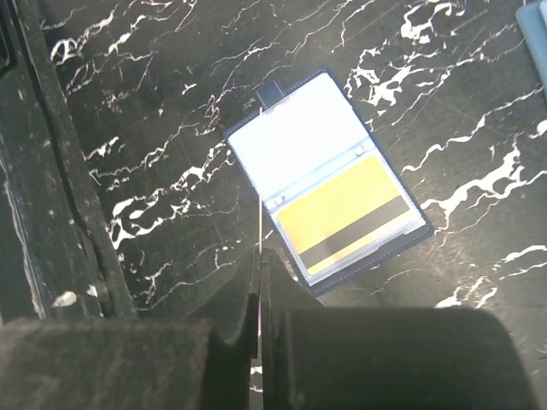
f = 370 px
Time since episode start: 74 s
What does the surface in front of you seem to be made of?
It seems to be black marble, or something patterned like it, with white veins.
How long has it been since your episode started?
74 seconds
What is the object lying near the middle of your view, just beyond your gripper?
It is an open dark blue card holder with a yellow, dark-striped card in one of its clear pockets.
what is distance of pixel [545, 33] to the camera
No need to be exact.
10 inches, roughly.
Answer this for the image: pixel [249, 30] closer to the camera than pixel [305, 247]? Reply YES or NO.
NO
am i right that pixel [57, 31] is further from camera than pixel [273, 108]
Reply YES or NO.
YES
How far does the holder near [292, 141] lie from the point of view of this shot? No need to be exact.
11 inches or so.
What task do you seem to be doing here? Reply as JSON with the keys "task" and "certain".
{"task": "reaching toward an open card holder, perhaps to handle it or the card in it", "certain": false}
